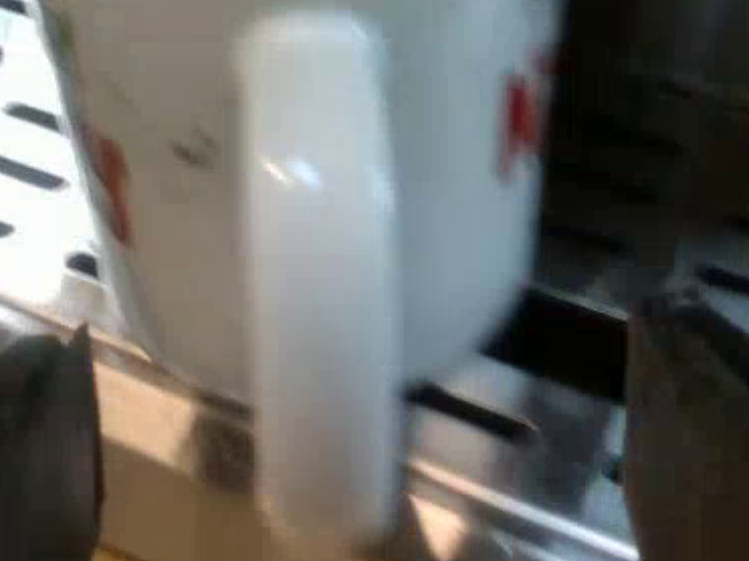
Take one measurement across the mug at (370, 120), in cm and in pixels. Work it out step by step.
Real span ~ 7.7 cm
Endpoints: (61, 81), (541, 143)
Span in the image = sqrt((541 - 61)**2 + (143 - 81)**2) = 484 px
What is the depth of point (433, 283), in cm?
19.5
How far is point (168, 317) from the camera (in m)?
0.204
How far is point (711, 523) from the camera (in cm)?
10.6
